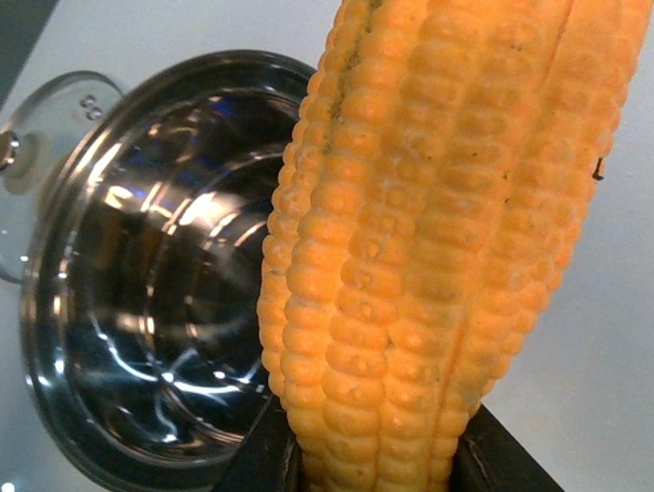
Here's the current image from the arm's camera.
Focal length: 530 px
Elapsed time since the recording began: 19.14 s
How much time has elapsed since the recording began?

19.14 seconds

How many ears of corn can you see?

There is one ear of corn.

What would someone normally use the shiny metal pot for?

Cooking food

Camera distance of the knob @ [3, 150]?

52.9 cm

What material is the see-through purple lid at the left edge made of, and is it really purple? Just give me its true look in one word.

Clear

